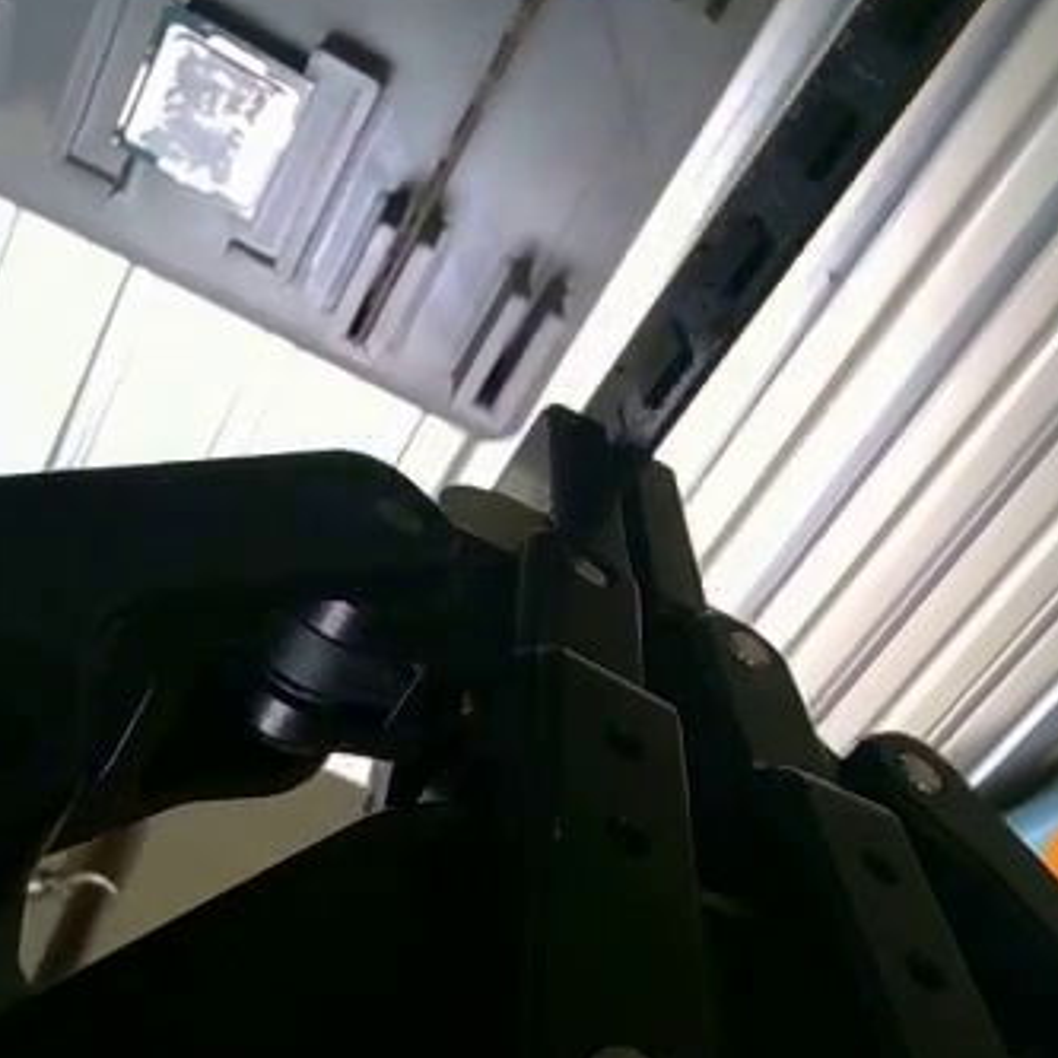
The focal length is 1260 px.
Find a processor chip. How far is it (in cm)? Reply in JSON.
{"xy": [214, 109], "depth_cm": 29.2}
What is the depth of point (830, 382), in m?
0.344
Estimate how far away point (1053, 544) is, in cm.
36.7
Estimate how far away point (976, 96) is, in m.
0.308
